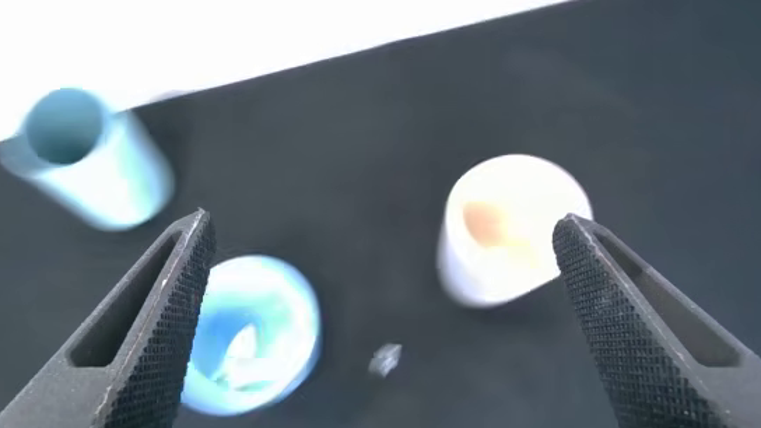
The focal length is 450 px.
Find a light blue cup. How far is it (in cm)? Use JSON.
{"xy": [241, 329], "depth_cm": 28.3}
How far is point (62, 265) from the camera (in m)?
0.377
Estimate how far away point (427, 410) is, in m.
0.313
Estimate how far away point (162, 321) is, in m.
0.087
